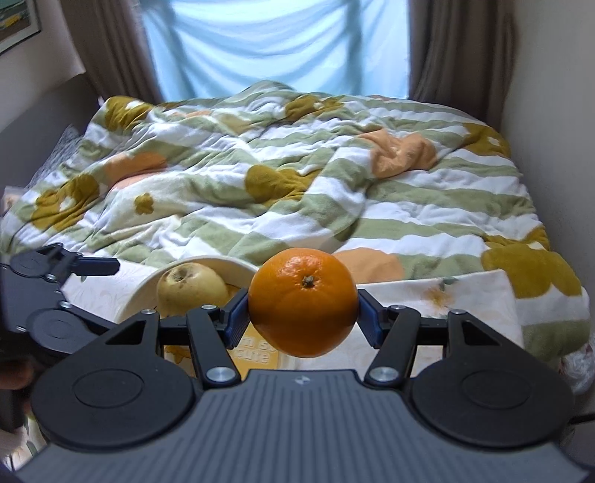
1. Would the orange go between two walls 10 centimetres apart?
yep
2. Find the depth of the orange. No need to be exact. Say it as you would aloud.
eleven centimetres
